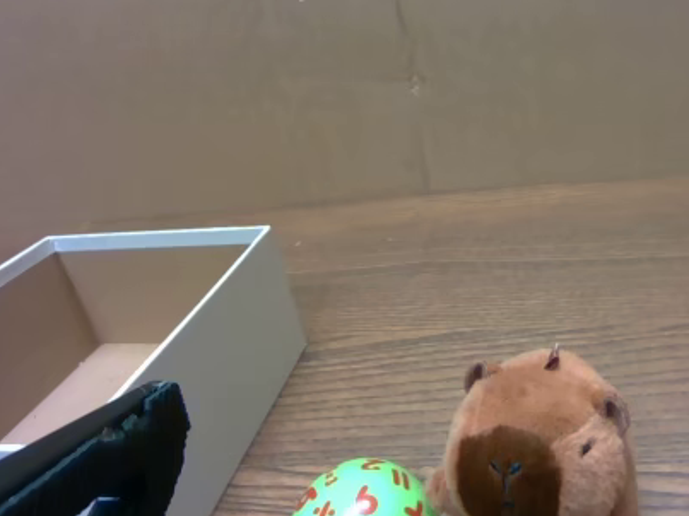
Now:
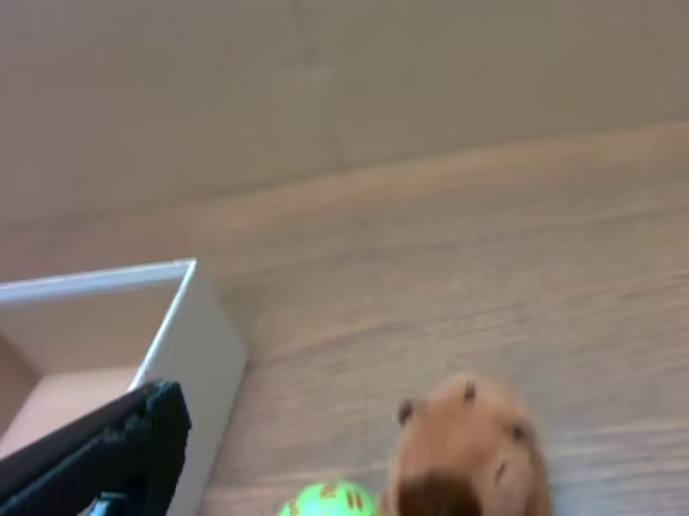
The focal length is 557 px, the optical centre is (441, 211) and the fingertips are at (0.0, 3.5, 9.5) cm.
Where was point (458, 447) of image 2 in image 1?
[536, 409]
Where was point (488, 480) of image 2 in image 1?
[570, 453]
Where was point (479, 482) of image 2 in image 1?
[560, 452]
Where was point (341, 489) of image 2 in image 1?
[386, 465]
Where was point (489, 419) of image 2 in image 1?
[576, 388]
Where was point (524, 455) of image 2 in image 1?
[614, 439]
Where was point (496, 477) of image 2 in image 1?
[581, 453]
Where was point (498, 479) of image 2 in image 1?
[583, 455]
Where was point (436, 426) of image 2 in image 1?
[511, 385]
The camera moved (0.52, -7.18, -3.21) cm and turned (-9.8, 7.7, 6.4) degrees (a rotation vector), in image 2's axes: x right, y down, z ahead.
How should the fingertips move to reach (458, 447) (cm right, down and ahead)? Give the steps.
Match in image 1: (536, 409)
Lens distortion: small
With the camera's turn undone = (536, 409) rotated by (9.8, -7.7, -6.4) degrees = (473, 298)
Parallax in y = 298 - 447 = -149 px
Pixels from centre = 298 - 211 = 87 px
Depth = (focal length · move down - pixels from centre · move ahead) / parallax = (557 · (-7.18) - 87 · (-3.21)) / (-149) = (-3999.26 - (-279.27)) / (-149) = -3719.99 / (-149) = 25.0 cm
Right of the camera = (x - centre x) · depth / focal length = (458 - 441) · 25.0 / 557 = 0.8 cm
Down from the camera = (y - centre y) · depth / focal length = (447 - 211) · 25.0 / 557 = 10.6 cm
Offset = (right, down, depth) - fingertips = (0.8, 10.6, 25.0) - (0.0, 3.5, 9.5) = (0.8, 7.1, 15.5) cm
Between the fingers? no
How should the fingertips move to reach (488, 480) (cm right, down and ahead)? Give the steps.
Match in image 1: (570, 453)
Lens distortion: small
With the camera's turn undone = (570, 453) rotated by (9.8, -7.7, -6.4) degrees = (507, 332)
Parallax in y = 332 - 480 = -148 px
Pixels from centre = 332 - 211 = 121 px
Depth = (focal length · move down - pixels from centre · move ahead) / parallax = (557 · (-7.18) - 121 · (-3.21)) / (-148) = (-3999.26 - (-388.41)) / (-148) = -3610.85 / (-148) = 24.4 cm
Right of the camera = (x - centre x) · depth / focal length = (488 - 441) · 24.4 / 557 = 2.1 cm
Down from the camera = (y - centre y) · depth / focal length = (480 - 211) · 24.4 / 557 = 11.8 cm
Offset = (right, down, depth) - fingertips = (2.1, 11.8, 24.4) - (0.0, 3.5, 9.5) = (2.1, 8.3, 14.9) cm
Between the fingers? no
